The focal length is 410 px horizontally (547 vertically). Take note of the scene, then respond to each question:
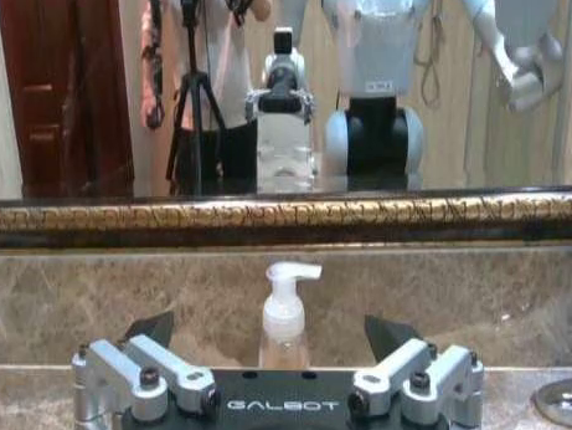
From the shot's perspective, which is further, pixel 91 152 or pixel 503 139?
pixel 503 139

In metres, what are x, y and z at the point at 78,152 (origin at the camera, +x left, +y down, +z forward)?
(0.909, -0.206, 1.711)

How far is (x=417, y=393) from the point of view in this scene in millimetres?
133

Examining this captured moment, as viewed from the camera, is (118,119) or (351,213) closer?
(351,213)

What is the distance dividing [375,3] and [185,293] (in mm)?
707

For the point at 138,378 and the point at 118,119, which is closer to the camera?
the point at 138,378

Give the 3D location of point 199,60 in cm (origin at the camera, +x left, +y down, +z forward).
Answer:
(31.9, -42.5, 145.7)

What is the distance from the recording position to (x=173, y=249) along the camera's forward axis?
497mm

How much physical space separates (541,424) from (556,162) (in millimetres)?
2048

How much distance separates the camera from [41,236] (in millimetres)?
490

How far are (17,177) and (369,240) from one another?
3.231 feet

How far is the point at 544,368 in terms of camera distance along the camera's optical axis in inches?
20.72

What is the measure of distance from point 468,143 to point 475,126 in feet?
0.289

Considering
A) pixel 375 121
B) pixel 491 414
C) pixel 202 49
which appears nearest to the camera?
pixel 491 414

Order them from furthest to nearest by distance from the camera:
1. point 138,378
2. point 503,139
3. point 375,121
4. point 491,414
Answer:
point 503,139
point 375,121
point 491,414
point 138,378

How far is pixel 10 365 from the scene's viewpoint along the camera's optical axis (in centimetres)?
53.0

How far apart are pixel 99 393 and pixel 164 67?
1.443 metres

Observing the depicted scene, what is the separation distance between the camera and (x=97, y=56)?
1.649m

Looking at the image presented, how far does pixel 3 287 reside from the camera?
0.506 meters

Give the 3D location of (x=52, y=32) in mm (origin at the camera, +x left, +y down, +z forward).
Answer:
(968, -566, 1592)

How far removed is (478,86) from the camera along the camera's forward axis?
2.556m

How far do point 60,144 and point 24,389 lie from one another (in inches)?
55.83

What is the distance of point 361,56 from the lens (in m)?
0.982
